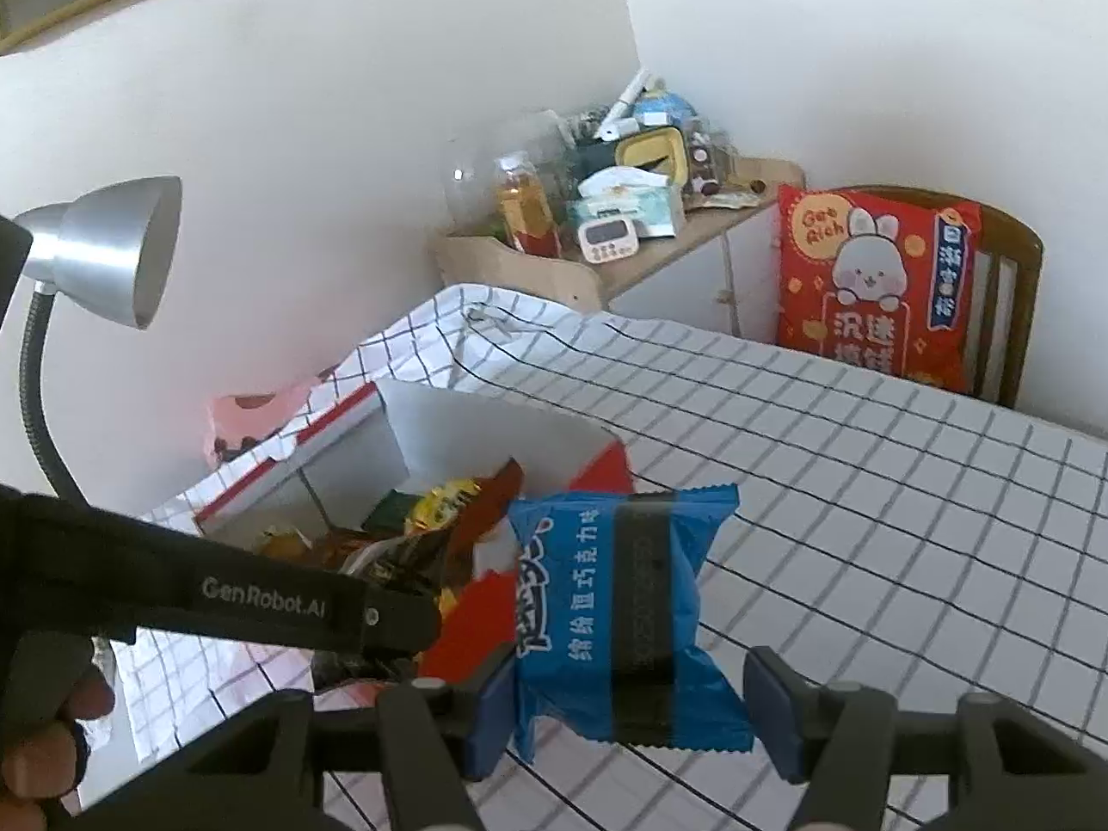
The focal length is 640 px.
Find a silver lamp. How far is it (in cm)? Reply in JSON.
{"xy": [128, 261], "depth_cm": 34.9}
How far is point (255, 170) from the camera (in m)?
0.661
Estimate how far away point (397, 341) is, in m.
0.770
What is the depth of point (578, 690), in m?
0.128
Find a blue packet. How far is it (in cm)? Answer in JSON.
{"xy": [606, 622], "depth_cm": 13.2}
